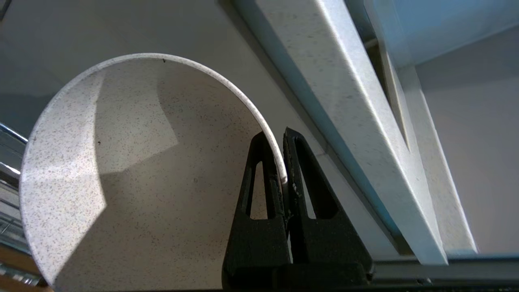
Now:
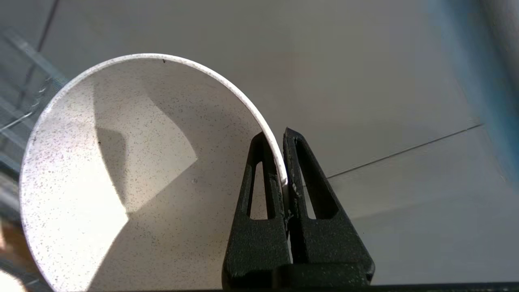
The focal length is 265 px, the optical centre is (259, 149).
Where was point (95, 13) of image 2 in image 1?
[41, 62]
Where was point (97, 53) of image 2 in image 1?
[45, 88]
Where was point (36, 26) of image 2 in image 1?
out of view
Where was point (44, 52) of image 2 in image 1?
out of view
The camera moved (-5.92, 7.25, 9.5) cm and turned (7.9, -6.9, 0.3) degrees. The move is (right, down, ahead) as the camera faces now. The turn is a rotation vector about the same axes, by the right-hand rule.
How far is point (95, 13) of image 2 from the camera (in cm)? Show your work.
Match in image 1: (41, 62)
Lens distortion: small
Without the rotation = (41, 62) rotated by (-7.9, 6.9, -0.3) degrees = (95, 107)
Parallax in y = 107 - 13 = 94 px
Pixels from centre = 107 - 149 = -42 px
Depth = (focal length · move down - pixels from centre · move ahead) / parallax = (265 · 7.25 - (-42) · 9.5) / 94 = (1921.25 - (-399)) / 94 = 2320.25 / 94 = 24.7 cm
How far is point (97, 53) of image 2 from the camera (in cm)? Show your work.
Match in image 1: (45, 88)
Lens distortion: small
Without the rotation = (45, 88) rotated by (-7.9, 6.9, -0.3) degrees = (97, 130)
Parallax in y = 130 - 53 = 77 px
Pixels from centre = 130 - 149 = -19 px
Depth = (focal length · move down - pixels from centre · move ahead) / parallax = (265 · 7.25 - (-19) · 9.5) / 77 = (1921.25 - (-180.5)) / 77 = 2101.75 / 77 = 27.3 cm
